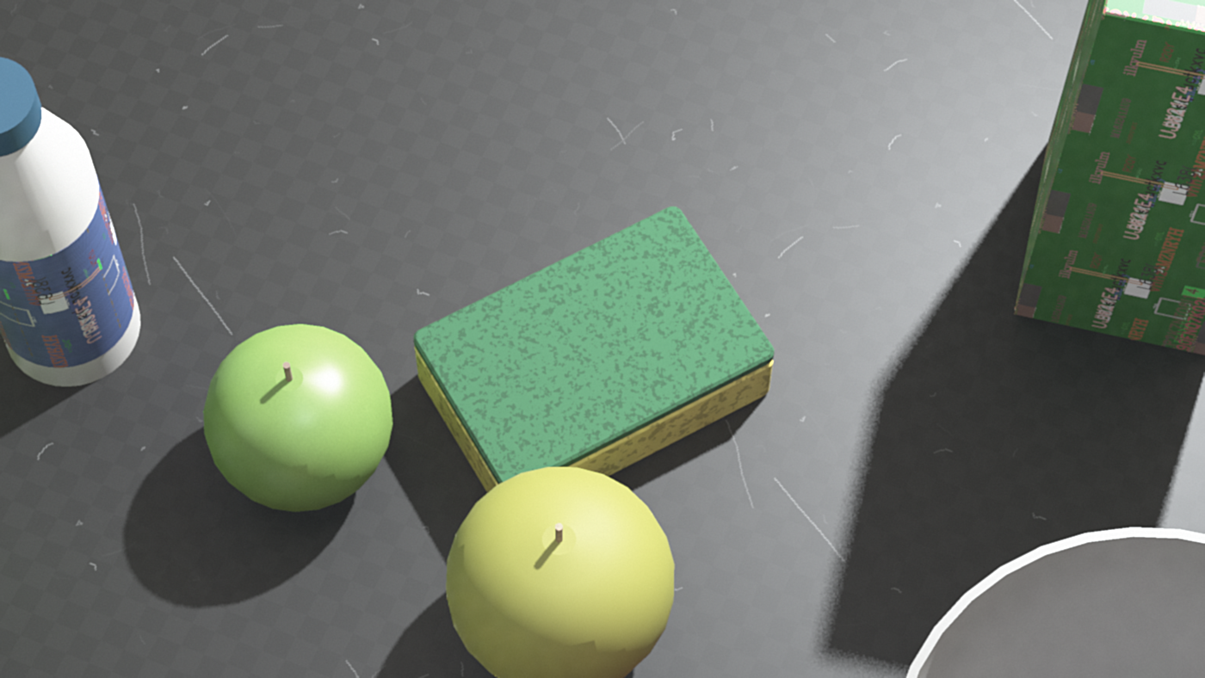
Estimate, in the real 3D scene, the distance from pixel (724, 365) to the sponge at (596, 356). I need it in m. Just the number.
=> 0.045
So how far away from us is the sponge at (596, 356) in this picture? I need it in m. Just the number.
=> 0.938
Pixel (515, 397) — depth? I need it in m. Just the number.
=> 0.930
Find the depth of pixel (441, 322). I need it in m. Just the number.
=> 0.944
